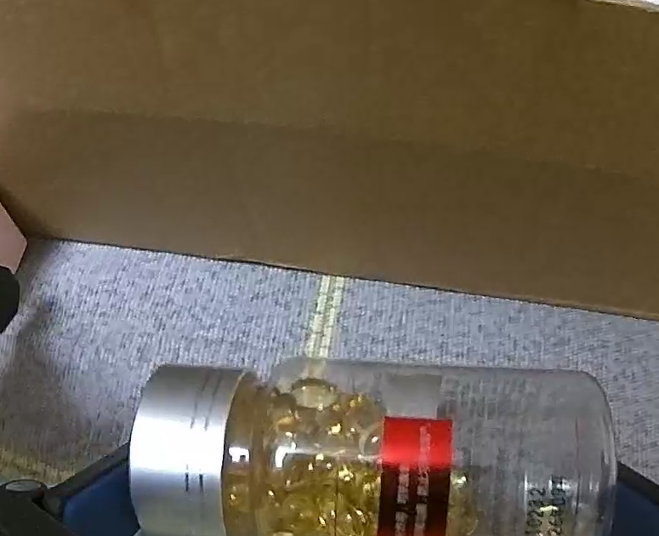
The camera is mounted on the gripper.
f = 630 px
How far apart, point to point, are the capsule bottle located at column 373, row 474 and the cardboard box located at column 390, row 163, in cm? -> 6.1 cm
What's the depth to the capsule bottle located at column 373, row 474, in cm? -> 10.8 cm
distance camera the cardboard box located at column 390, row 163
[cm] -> 12.8 cm
